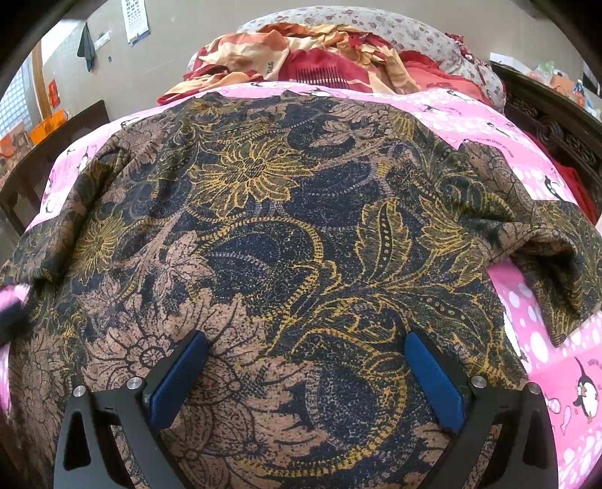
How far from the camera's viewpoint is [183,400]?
7.2 centimetres

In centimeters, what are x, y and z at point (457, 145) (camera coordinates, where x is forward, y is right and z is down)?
(18.2, 16.3, -12.8)

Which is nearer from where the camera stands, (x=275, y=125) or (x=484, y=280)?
(x=484, y=280)

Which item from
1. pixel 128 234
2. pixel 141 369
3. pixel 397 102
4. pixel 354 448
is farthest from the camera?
pixel 397 102

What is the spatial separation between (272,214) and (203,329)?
0.08 meters

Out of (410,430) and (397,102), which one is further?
(397,102)

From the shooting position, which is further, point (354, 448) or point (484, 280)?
point (484, 280)

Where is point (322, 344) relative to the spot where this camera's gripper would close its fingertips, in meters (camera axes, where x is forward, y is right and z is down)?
(-0.030, 0.007, -0.002)

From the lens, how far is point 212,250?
133mm

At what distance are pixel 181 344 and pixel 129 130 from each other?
310 mm

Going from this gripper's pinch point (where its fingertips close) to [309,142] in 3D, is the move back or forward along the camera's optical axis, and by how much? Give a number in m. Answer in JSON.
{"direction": "forward", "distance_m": 0.040}

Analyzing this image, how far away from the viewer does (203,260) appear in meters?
0.13

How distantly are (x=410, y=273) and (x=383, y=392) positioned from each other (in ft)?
0.21

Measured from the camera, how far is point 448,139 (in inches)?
7.47

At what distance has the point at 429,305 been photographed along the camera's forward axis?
0.343ft

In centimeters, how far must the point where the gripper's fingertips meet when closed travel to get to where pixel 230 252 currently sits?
6.3

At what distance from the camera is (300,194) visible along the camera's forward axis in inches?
5.82

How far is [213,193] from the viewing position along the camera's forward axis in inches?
6.18

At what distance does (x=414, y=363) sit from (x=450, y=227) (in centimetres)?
9.6

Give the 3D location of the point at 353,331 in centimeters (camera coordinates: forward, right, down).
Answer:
(10.1, 2.3, 2.9)

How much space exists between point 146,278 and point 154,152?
0.540 ft

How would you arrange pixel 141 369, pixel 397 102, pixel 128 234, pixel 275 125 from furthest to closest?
pixel 397 102
pixel 275 125
pixel 128 234
pixel 141 369

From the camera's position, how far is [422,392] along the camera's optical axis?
0.08 m

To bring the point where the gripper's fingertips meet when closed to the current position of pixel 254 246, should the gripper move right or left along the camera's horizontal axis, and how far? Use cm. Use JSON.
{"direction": "left", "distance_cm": 2.9}

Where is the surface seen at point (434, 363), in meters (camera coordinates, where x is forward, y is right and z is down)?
(0.073, 0.050, 0.037)

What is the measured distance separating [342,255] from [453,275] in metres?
0.07

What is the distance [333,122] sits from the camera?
0.18 meters
